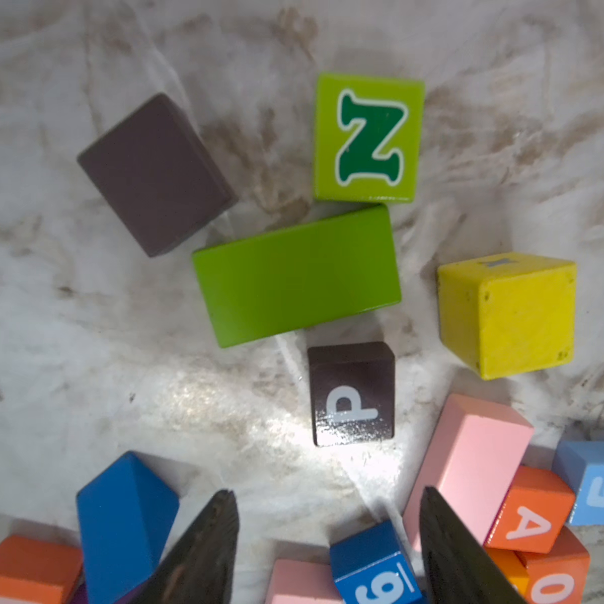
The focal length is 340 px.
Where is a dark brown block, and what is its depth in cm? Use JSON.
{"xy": [148, 164], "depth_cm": 9.0}
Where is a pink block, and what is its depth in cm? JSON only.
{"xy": [480, 439], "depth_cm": 12.5}
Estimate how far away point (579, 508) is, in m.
0.138
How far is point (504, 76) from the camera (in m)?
0.107
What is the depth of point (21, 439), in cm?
12.4
